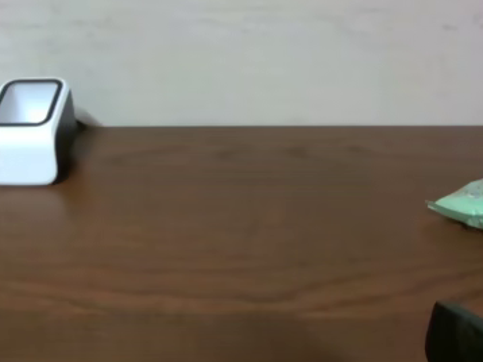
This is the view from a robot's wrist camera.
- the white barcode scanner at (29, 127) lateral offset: left 6.8 in
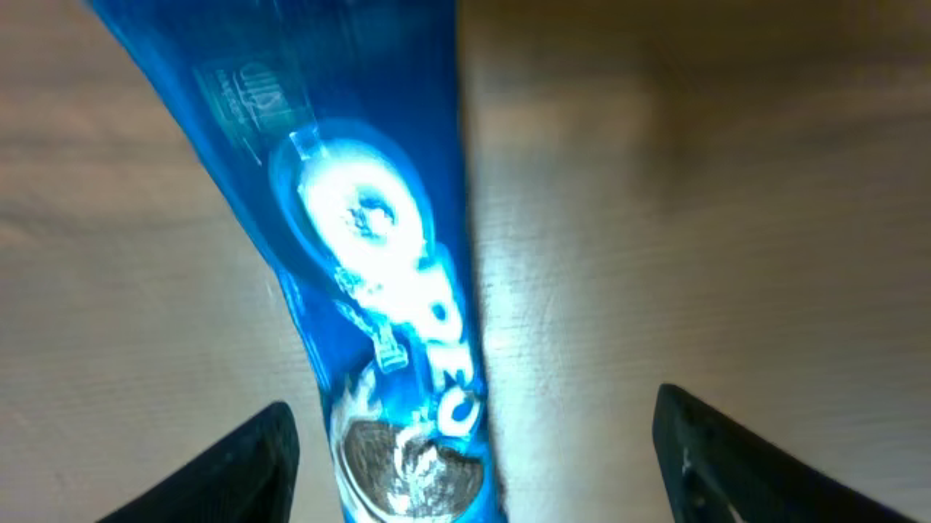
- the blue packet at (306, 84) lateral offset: left 1.2 in
